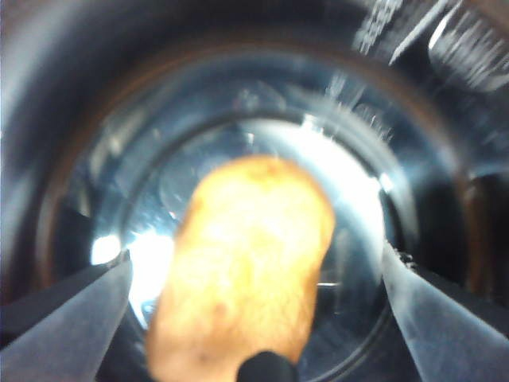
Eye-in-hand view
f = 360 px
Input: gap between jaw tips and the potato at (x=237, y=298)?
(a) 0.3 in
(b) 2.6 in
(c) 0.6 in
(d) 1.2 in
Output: (d) 1.2 in
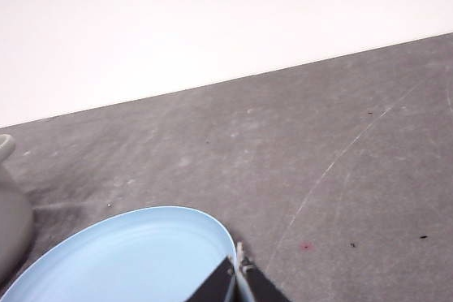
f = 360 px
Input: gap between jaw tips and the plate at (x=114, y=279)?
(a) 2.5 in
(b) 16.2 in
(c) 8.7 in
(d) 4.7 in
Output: (c) 8.7 in
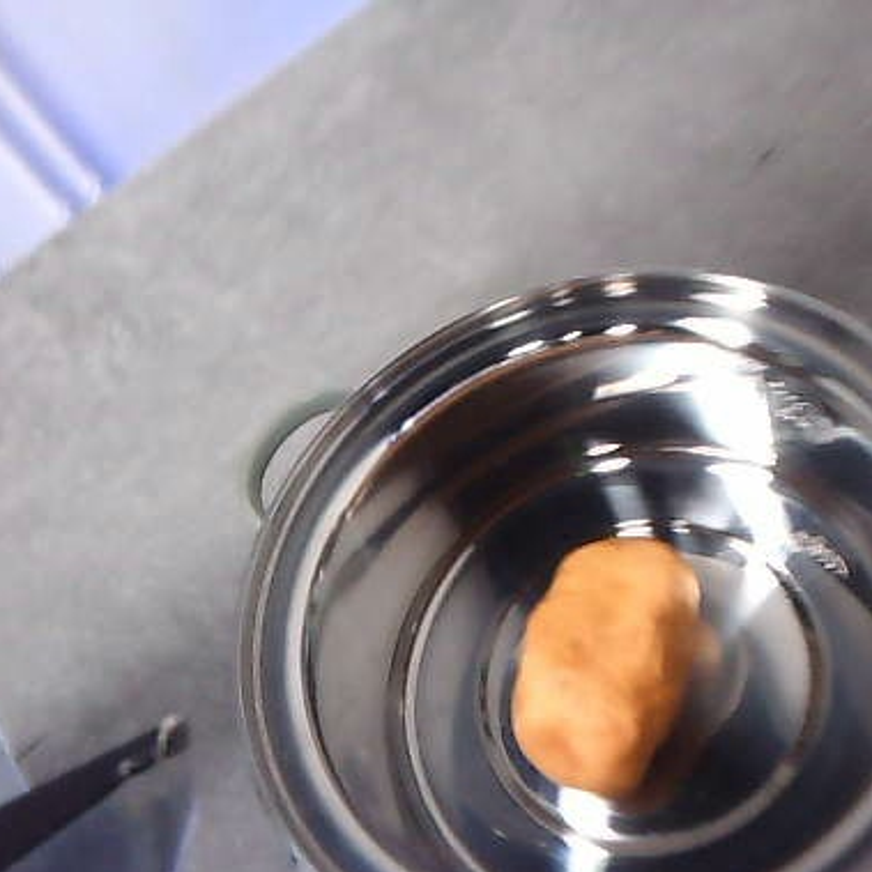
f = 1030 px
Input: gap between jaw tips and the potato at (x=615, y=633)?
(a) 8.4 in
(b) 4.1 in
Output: (a) 8.4 in
